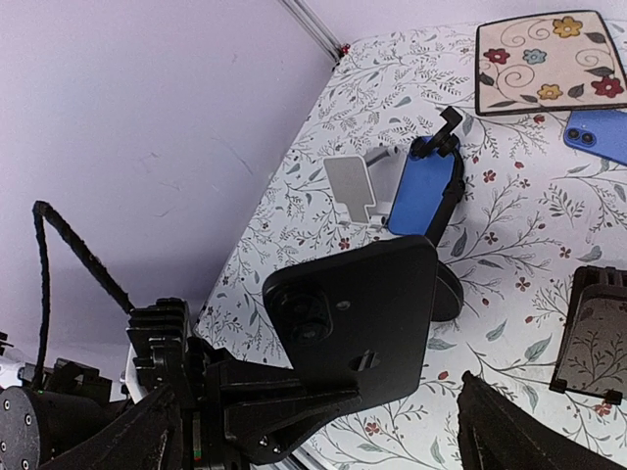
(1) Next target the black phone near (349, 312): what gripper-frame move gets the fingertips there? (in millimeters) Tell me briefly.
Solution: 13 millimetres to the right, 1 millimetre up and 45 millimetres forward from the fingertips.
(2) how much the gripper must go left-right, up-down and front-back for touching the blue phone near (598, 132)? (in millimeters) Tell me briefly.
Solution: The blue phone near (598, 132) is 316 millimetres to the right, 75 millimetres up and 226 millimetres forward.
